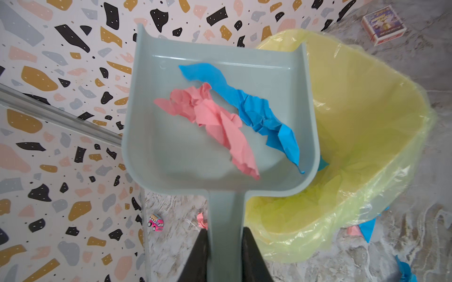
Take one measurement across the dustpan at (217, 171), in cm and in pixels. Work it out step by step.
Actual size ≈ 13.9 cm
Endpoints: (209, 245), (233, 46)
Size in pixels = sqrt((233 - 209)^2 + (245 - 46)^2) = 200 px
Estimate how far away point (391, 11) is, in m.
0.413
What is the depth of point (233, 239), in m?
0.085
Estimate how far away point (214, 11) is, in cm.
39.2
